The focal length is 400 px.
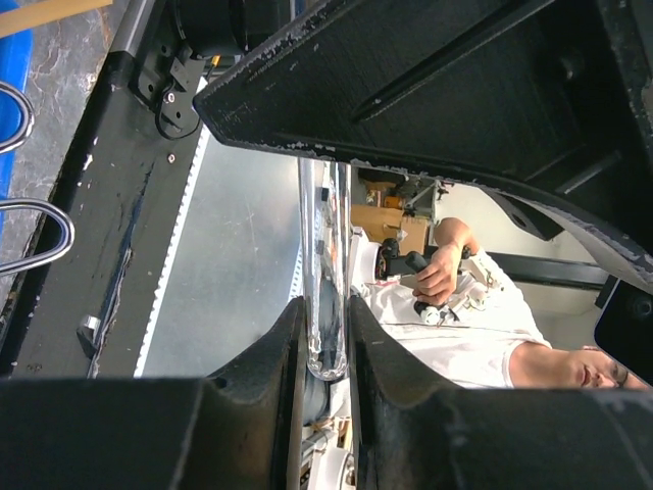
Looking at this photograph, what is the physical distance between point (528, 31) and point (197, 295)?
430 mm

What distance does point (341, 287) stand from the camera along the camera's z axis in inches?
4.79

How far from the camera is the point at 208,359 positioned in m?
0.492

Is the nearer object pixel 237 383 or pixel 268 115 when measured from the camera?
pixel 237 383

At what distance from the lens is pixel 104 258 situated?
32.3cm

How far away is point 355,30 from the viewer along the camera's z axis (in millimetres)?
85

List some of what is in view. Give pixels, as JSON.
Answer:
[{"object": "clear glass tube", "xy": [324, 245]}]

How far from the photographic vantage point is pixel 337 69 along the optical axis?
8.8 cm

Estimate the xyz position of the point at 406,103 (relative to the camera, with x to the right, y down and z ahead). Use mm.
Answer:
(17, -32, 90)

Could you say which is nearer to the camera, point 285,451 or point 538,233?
point 285,451

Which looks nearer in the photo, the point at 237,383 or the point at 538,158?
the point at 237,383

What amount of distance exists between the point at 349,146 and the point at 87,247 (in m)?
0.289

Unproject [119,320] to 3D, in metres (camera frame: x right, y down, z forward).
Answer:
(-0.184, 0.064, 0.344)

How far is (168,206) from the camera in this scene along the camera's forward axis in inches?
15.29

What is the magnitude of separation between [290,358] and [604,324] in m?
0.129

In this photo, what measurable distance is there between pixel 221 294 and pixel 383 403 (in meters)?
0.485

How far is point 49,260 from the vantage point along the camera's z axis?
0.174 metres

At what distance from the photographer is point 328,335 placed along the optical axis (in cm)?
12.6
